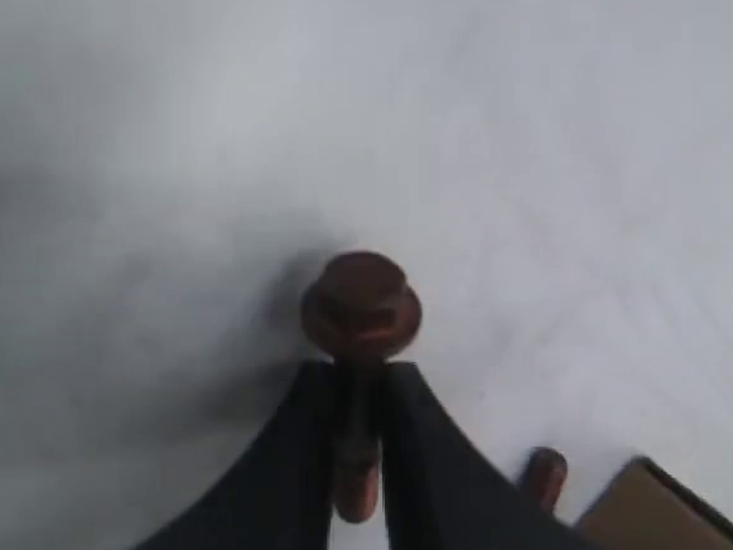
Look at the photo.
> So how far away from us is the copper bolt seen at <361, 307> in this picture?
Approximately 3.7 in
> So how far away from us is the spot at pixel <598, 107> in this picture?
Approximately 5.4 in
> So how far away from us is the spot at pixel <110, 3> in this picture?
Approximately 3.2 in
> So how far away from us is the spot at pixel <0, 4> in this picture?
Approximately 3.0 in
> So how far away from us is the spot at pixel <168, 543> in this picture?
Approximately 2.6 in
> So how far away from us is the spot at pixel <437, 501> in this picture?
Approximately 2.9 in
